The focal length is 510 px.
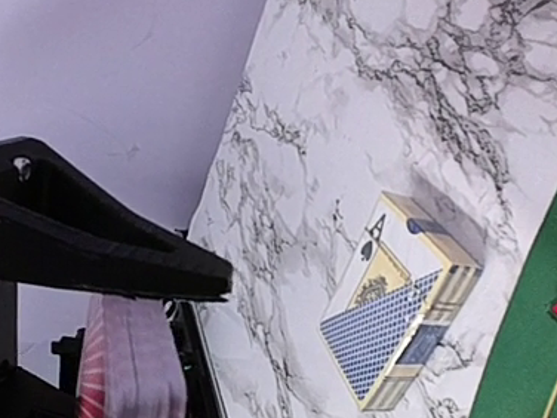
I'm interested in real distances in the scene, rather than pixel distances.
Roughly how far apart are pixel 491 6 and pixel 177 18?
367mm

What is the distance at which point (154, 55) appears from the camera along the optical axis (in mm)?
523

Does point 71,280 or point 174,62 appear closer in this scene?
point 71,280

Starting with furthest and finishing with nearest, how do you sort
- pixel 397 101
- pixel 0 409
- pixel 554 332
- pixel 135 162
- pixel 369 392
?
pixel 135 162 > pixel 397 101 > pixel 369 392 > pixel 554 332 > pixel 0 409

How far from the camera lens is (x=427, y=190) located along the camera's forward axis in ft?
0.832

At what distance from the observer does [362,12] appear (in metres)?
0.329

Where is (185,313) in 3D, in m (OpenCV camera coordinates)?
(-0.101, 0.115, 0.547)

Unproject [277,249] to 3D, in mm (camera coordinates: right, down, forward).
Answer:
(-1, 31, 392)

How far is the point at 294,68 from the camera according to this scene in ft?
1.354

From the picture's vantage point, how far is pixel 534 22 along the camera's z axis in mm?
200

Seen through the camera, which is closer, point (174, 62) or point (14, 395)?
point (14, 395)

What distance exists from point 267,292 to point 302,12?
9.15 inches

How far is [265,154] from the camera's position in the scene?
0.436 metres

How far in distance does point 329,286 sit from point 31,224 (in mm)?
243

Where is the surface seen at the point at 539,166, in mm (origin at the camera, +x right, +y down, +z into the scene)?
(108, -18, 193)

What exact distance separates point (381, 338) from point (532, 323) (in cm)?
7.7

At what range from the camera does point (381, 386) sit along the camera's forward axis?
0.232 meters

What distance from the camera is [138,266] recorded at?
0.105 m

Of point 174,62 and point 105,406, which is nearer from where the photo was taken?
point 105,406

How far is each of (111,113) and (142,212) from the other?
142mm

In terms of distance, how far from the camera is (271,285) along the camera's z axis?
0.392 metres

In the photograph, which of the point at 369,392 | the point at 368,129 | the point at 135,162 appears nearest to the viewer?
the point at 369,392
